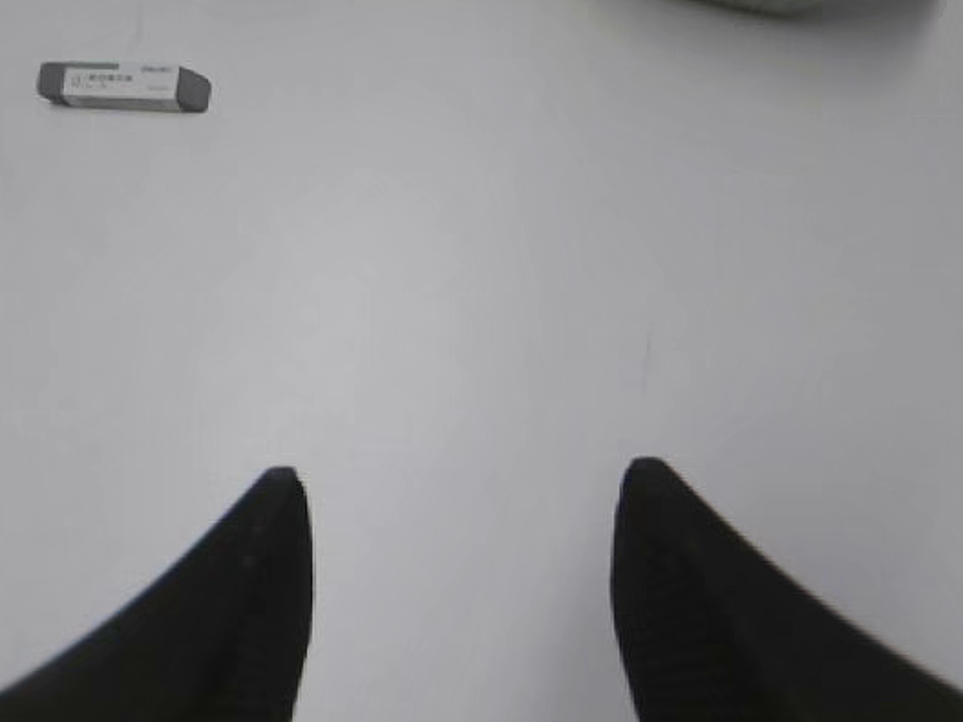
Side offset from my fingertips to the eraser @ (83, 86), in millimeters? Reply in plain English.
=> Measured sideways from the fingers, the position of the eraser @ (83, 86) is 143 millimeters left.
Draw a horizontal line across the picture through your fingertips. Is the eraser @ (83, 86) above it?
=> Yes.
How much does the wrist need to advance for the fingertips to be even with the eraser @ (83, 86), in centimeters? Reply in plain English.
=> Along the tool axis, the eraser @ (83, 86) sits beyond the tool tip by 26.5 centimeters.
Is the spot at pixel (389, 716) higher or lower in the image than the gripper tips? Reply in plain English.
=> In the image, the spot at pixel (389, 716) appears lower than the gripper tips.
